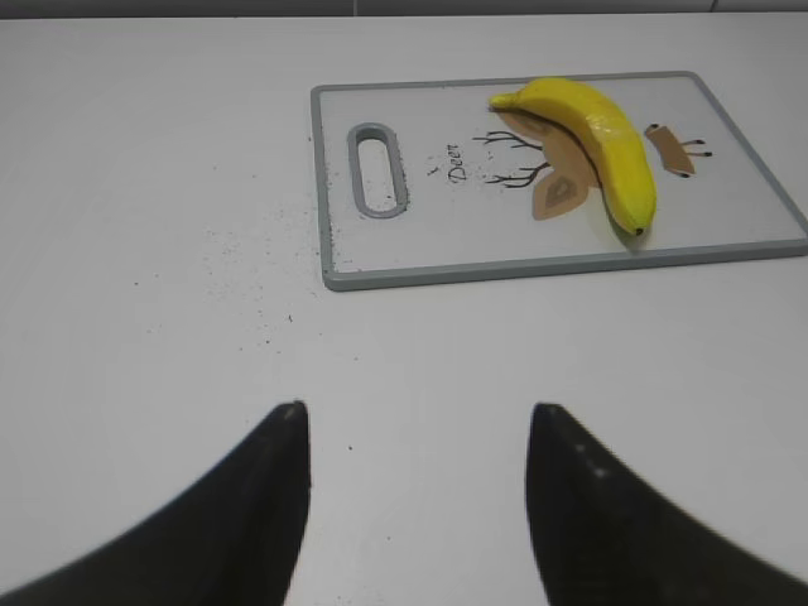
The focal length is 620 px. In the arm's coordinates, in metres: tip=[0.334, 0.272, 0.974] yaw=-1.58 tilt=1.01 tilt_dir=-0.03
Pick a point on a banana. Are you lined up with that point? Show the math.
Banana: at (571, 104)
Going straight down, the gripper lands: below the picture
Error right in the picture ≈ 0.132 m
Error up in the picture ≈ 0.368 m
Picture right, in the arm's axes = (cos(yaw), sin(yaw)) = (cos(-1.58), sin(-1.58)) = (-0.009, -1.000)
Picture up, in the arm's axes = (-sin(yaw), cos(yaw)) = (1.000, -0.009)
Move = error right · picture right + error up · picture up = 0.132 · (-0.009, -1.000) + 0.368 · (1.000, -0.009) = (0.367, -0.135) m
New position = tip + move = (0.334, 0.272) + (0.367, -0.135) = (0.701, 0.137) m
Distance to move = √(0.367² + (-0.135)²) = 0.391 m
Lined up (within 0.02 m)? 0.391 ≥ 0.02, so no
